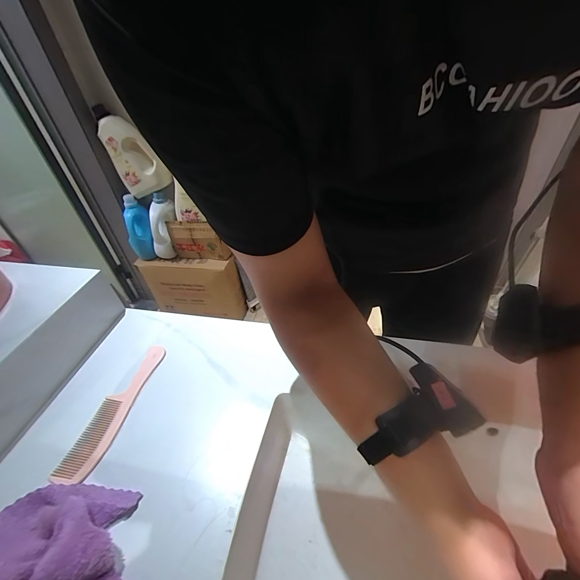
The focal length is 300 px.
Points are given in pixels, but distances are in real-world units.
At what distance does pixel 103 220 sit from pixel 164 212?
521 millimetres

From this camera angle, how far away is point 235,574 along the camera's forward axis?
0.31m

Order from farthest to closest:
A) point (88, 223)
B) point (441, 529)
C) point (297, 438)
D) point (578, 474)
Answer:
point (88, 223)
point (297, 438)
point (441, 529)
point (578, 474)

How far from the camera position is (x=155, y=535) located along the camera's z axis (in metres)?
0.33

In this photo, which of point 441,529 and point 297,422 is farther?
point 297,422

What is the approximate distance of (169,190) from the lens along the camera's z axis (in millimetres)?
1354

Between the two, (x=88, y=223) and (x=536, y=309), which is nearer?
(x=536, y=309)

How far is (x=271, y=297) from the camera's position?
0.31m

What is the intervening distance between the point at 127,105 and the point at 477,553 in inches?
16.73

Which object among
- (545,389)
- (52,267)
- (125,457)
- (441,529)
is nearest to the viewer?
(441,529)

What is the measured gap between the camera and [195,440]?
1.385 ft

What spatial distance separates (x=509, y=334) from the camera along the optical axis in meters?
0.28

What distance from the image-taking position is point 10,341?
443 millimetres

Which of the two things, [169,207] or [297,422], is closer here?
[297,422]

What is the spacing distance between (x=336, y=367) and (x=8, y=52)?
1.62 m

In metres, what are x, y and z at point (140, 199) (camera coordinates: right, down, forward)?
(-0.703, -0.424, 1.405)

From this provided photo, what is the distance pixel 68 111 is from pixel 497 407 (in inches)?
69.09

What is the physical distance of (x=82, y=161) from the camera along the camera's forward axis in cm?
147.8

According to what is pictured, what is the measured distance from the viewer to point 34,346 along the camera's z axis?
44.6 centimetres

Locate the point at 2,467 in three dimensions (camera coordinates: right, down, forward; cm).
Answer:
(-36.9, 22.8, 38.3)

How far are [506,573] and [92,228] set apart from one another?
1.99m

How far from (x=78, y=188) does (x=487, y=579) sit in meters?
1.97

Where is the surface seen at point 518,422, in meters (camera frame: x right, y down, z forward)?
(0.294, 0.170, 0.384)
